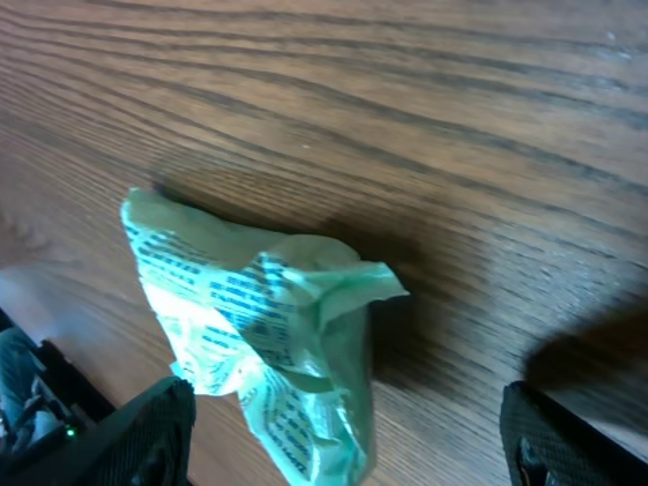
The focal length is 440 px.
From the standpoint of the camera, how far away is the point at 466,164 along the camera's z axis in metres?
0.081

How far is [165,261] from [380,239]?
62 mm

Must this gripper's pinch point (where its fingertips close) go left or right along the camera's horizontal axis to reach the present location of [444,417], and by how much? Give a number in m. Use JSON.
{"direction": "right", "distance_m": 0.026}

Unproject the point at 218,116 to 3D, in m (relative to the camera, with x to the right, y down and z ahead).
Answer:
(-0.030, -0.036, 0.126)

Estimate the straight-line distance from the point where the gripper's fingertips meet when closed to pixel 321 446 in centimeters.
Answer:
1.7

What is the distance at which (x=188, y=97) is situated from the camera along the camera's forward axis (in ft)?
0.433

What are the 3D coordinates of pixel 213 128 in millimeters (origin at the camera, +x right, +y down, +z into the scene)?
(-32, -33, 130)

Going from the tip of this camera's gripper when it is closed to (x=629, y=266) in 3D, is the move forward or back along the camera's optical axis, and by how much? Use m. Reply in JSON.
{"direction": "back", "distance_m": 0.026}

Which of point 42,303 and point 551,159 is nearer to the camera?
point 551,159

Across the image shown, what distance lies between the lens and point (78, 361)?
0.443 metres

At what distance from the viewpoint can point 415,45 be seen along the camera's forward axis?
0.078m

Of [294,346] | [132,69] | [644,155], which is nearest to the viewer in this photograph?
[644,155]

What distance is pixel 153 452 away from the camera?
0.076m

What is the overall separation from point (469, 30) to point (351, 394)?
79mm

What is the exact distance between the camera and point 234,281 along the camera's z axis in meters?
0.107

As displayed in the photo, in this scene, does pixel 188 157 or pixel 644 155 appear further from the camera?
pixel 188 157

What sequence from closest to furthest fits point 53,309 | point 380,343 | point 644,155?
1. point 644,155
2. point 380,343
3. point 53,309

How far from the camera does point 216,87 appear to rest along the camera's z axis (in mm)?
121

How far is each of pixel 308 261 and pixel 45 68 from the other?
0.539 feet

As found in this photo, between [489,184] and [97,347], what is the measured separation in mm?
363

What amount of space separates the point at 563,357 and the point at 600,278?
0.020 m

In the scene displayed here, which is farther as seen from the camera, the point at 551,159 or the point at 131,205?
the point at 131,205

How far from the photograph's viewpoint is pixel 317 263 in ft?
0.326

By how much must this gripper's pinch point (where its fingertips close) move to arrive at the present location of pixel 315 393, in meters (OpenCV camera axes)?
(-0.009, -0.001, 0.004)

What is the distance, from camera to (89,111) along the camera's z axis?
0.591 feet

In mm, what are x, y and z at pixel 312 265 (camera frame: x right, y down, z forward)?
(-2, 5, 98)
